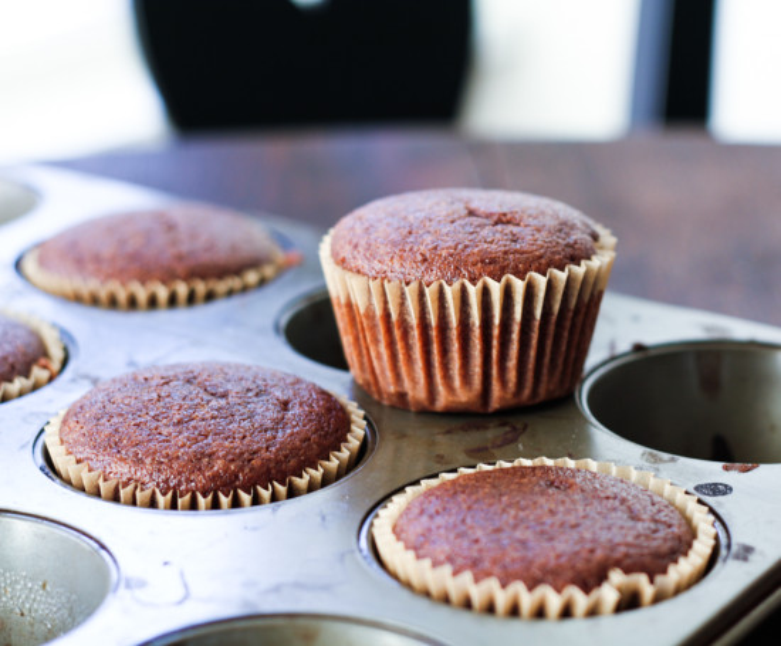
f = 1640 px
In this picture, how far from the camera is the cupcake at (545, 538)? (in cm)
That's 33.5 cm.
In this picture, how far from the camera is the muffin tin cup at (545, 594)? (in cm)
That's 31.9 cm.
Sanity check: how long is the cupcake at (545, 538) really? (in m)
That's around 0.070 m.
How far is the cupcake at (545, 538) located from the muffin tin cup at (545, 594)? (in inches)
0.7 in or so.
